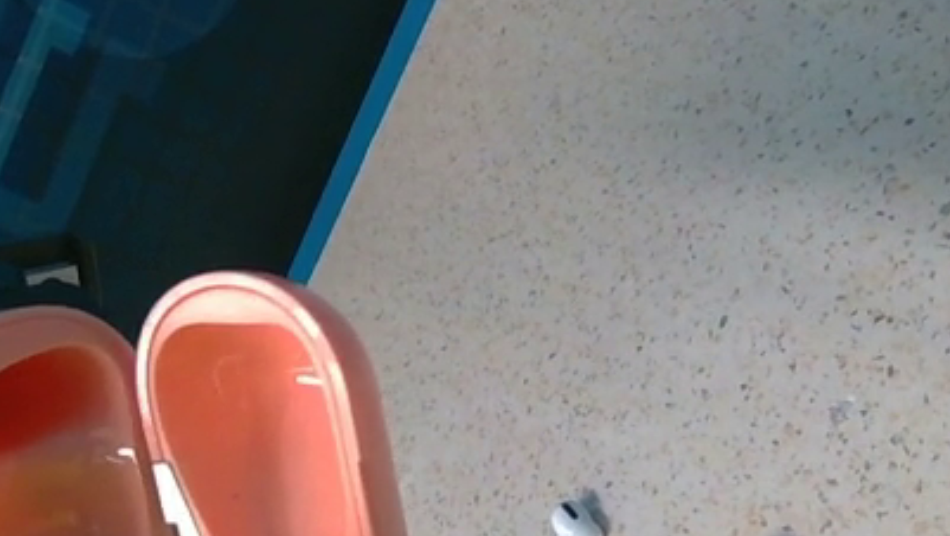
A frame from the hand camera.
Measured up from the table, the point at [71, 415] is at 24cm.
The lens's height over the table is 26cm.
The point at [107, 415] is 24cm above the table.
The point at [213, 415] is 23cm above the table.
